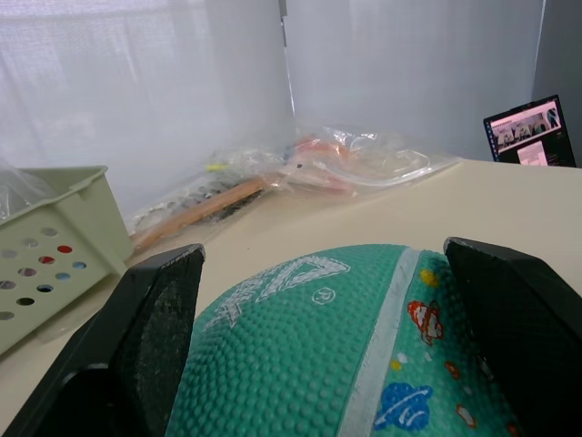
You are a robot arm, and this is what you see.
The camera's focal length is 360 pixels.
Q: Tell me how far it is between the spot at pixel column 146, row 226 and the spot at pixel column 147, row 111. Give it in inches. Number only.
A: 11.4
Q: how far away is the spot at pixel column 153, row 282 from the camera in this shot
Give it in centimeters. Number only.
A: 6.9
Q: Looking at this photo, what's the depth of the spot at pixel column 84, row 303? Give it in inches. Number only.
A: 14.5
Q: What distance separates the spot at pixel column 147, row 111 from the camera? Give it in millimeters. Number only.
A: 679
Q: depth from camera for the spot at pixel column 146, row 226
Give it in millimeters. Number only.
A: 498
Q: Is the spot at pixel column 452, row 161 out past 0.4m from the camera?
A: Yes.
